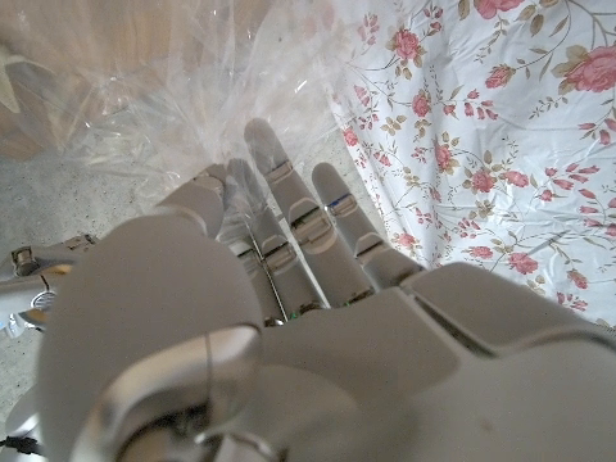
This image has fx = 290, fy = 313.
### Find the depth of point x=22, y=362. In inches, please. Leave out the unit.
24.1

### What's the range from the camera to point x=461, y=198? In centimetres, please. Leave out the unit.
76.8

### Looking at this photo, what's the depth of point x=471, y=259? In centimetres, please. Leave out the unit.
87.3

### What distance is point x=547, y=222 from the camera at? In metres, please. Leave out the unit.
0.658

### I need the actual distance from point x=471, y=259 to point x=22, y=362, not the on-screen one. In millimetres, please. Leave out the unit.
1213

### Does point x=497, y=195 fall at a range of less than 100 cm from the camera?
Yes

